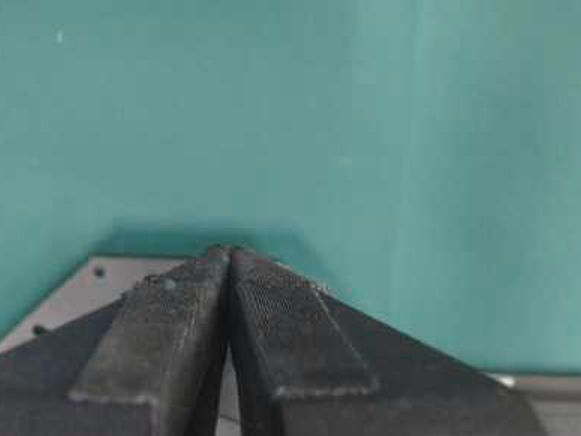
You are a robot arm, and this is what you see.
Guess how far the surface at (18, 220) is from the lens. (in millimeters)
Close to 462 millimeters.
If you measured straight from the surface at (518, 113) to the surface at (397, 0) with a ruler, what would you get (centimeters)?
8.2 centimeters or so.
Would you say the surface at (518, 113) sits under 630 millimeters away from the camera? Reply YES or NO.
YES
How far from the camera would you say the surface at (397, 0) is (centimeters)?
The depth is 45.7 centimeters.
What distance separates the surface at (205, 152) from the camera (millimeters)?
Close to 464 millimeters.
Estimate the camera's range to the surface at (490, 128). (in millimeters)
475 millimeters from the camera.
